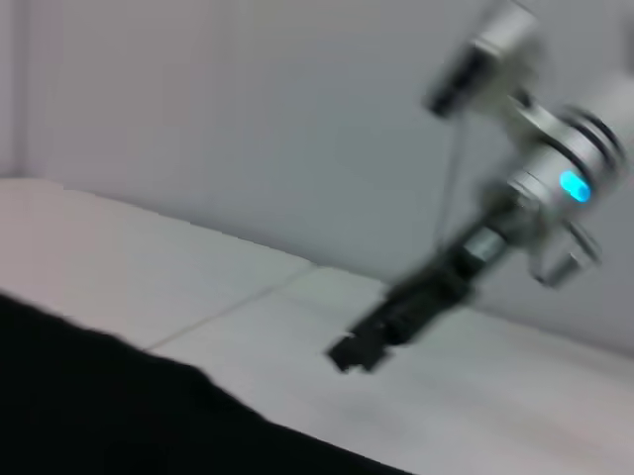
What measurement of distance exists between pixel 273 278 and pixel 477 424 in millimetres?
337

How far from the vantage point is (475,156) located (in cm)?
77.0

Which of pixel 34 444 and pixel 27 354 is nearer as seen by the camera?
pixel 34 444

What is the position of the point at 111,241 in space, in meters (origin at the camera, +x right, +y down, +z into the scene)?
(-0.263, 0.002, 0.803)

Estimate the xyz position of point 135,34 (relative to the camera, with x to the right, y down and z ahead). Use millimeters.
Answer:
(-263, -312, 917)

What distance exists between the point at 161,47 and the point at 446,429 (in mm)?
690

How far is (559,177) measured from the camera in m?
0.438

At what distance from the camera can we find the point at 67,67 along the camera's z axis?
98.0cm

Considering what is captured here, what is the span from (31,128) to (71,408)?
2.435 ft

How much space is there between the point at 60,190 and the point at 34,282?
1.364 ft

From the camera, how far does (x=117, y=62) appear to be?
3.092ft

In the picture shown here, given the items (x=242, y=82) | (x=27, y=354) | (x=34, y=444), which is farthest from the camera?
(x=242, y=82)

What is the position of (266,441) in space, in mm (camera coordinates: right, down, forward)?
(-31, 144, 431)

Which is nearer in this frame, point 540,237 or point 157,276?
point 540,237

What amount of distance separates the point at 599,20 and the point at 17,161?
36.42 inches

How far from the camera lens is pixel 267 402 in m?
0.491

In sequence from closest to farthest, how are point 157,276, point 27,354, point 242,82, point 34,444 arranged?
point 34,444, point 27,354, point 157,276, point 242,82

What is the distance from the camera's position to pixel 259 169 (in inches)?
35.28

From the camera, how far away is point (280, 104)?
85.8cm

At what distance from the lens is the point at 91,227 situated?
85.1cm

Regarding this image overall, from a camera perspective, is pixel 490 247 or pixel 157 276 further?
pixel 157 276

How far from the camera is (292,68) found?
0.839 metres

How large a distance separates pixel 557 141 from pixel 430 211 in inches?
14.33
